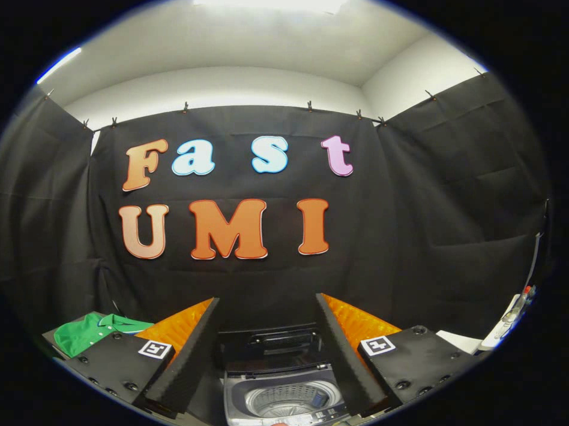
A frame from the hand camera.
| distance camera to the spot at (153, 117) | 98.7 centimeters |
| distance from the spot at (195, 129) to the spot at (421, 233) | 152.9 centimeters |
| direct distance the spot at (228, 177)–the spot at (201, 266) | 54.4 centimeters |
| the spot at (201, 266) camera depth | 88.4 centimeters |
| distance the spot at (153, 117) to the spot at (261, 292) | 147.9 centimeters |
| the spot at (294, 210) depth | 100.1 centimeters |
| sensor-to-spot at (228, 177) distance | 98.1 centimeters |
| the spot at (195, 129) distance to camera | 101.5 centimeters |
